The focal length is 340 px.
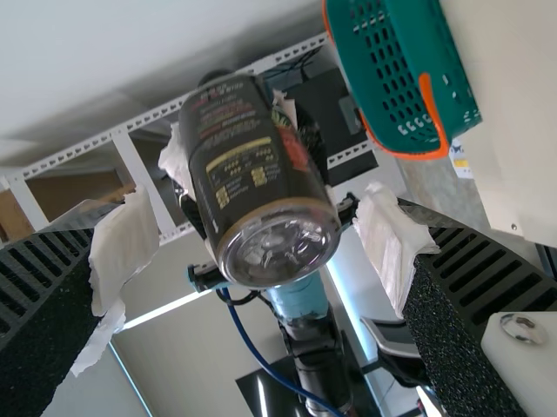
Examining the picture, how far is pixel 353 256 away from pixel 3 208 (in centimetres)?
218.0

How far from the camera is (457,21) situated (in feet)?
1.474

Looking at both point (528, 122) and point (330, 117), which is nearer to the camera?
point (528, 122)

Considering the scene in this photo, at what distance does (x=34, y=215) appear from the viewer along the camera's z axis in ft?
3.822

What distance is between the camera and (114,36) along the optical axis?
29.05 inches

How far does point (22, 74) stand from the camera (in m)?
0.732

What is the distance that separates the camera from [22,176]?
114.5 cm

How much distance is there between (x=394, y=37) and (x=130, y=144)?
827 millimetres

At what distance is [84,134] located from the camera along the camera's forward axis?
4.304 feet

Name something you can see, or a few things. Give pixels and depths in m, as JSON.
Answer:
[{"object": "bottle", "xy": [256, 174], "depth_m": 0.153}, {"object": "teal basket", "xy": [397, 78], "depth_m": 0.695}]

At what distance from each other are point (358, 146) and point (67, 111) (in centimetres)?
91.5

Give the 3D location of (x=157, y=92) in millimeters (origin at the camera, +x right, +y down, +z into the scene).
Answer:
(-429, -409, 1204)

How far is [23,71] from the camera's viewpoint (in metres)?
0.722

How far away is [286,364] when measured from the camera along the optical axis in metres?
2.599

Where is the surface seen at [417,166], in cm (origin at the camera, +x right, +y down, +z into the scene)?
(93.8, -28.2, 231.3)

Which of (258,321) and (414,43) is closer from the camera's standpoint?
(414,43)

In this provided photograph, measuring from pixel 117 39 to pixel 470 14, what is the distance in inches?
27.40

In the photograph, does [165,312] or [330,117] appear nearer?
[330,117]
